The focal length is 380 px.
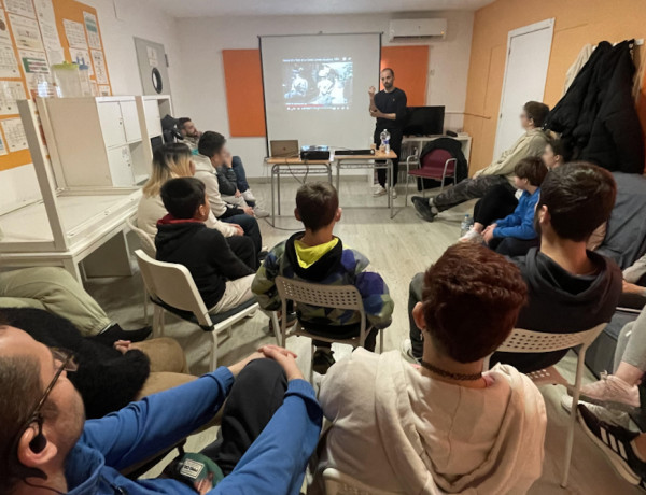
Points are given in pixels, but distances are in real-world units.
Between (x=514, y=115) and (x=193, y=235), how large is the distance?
14.9ft

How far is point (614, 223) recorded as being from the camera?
2.43 metres

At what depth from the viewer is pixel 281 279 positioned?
4.99 feet

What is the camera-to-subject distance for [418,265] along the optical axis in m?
3.33

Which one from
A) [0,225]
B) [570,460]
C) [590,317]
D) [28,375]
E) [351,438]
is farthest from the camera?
[0,225]

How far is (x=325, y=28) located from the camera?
5.90m

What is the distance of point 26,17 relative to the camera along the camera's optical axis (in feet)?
8.97

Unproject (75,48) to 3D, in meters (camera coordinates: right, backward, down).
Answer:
(-2.15, -3.34, -1.73)

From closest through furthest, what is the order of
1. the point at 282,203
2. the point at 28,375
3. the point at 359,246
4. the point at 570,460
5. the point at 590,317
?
1. the point at 28,375
2. the point at 590,317
3. the point at 570,460
4. the point at 359,246
5. the point at 282,203

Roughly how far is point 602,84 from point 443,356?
3.24m

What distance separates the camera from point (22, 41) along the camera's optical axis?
2676 mm

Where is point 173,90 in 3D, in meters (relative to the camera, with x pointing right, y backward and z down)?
(-2.23, -5.73, -2.34)

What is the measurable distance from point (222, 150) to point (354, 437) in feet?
10.0

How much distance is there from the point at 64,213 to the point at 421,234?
316cm

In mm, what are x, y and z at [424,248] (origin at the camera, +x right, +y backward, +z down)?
(983, -3705, 5)

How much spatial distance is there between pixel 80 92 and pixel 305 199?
7.69 feet

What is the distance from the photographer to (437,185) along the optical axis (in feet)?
19.4

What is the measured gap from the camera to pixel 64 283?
65.6 inches

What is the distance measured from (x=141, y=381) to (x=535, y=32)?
5115 mm

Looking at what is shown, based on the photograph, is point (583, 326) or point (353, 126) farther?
point (353, 126)

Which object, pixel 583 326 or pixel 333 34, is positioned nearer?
pixel 583 326

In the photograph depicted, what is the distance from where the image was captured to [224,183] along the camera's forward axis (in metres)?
3.64

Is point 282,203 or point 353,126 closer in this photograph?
point 282,203
